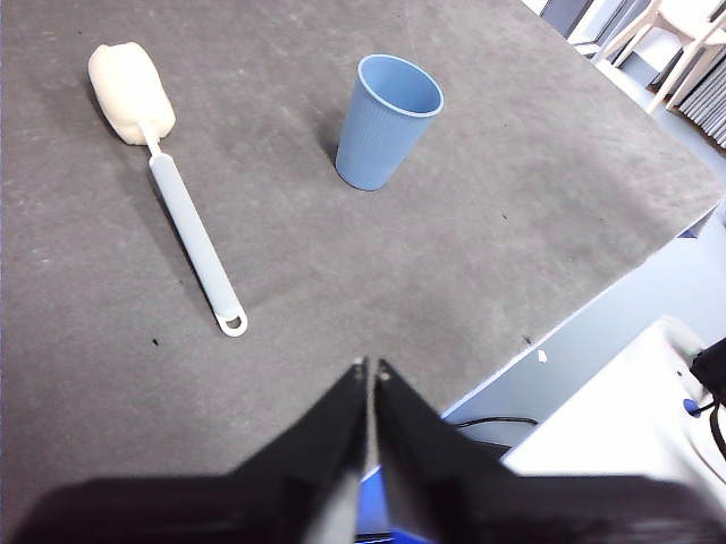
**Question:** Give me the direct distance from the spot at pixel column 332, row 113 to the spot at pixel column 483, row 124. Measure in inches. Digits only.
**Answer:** 8.6

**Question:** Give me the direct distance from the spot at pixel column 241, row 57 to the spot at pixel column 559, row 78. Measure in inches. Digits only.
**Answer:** 21.2

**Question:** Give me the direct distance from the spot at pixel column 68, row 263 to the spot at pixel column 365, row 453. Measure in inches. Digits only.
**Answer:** 12.7

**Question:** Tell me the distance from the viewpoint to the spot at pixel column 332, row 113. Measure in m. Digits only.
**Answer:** 0.571

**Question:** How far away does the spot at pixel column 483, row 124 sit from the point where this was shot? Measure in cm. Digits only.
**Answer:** 67.8

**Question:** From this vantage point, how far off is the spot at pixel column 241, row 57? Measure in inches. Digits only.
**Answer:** 22.5

